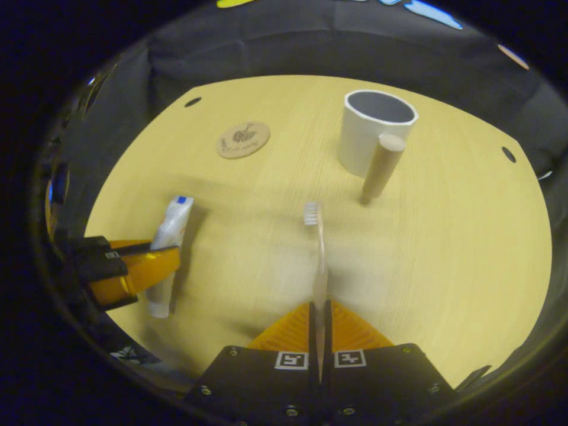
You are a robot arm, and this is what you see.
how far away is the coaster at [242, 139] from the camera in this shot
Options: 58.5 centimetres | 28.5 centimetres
28.5 centimetres

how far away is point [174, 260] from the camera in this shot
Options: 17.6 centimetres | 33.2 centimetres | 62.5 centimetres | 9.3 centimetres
17.6 centimetres

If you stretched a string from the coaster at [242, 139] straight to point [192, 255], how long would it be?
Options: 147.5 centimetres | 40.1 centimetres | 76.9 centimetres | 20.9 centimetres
20.9 centimetres

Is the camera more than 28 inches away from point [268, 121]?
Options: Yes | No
No

